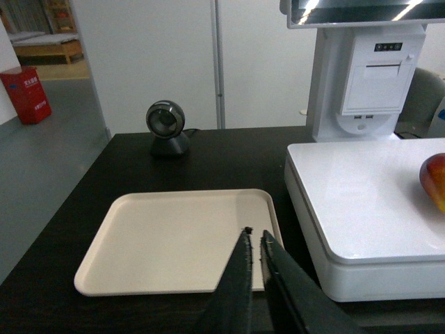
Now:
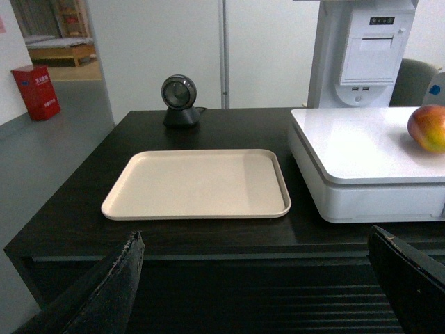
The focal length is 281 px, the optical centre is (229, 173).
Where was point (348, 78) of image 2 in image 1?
[350, 108]
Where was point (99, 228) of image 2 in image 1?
[72, 307]
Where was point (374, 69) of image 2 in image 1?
[379, 98]
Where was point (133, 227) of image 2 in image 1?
[110, 306]
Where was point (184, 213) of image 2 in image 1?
[168, 283]
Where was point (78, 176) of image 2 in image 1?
[54, 228]
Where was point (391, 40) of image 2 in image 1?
[399, 66]
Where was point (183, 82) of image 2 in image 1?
[170, 109]
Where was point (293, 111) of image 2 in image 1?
[290, 148]
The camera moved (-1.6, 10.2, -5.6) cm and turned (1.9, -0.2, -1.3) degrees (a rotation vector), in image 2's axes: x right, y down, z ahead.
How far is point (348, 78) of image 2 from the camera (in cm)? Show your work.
Match in image 1: (350, 108)
Lens distortion: small
With the camera's turn undone = (350, 108) rotated by (-1.9, 0.2, 1.3) degrees = (352, 120)
Disparity in y = 120 - 78 = 42 px
Pixels from centre = 120 - 173 = -53 px
Depth = (focal length * move down - pixels from centre * move ahead) / disparity = (281 * 10.2 - (-53) * (-5.6)) / 42 = (2866.2 - 296.8) / 42 = 2569.4 / 42 = 61.2 cm
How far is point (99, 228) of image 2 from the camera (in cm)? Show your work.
Match in image 1: (72, 307)
Lens distortion: small
With the camera's turn undone = (72, 307) rotated by (-1.9, 0.2, 1.3) degrees = (68, 315)
Disparity in y = 315 - 228 = 87 px
Pixels from centre = 315 - 173 = 142 px
Depth = (focal length * move down - pixels from centre * move ahead) / disparity = (281 * 10.2 - 142 * (-5.6)) / 87 = (2866.2 - (-795.2)) / 87 = 3661.4 / 87 = 42.1 cm
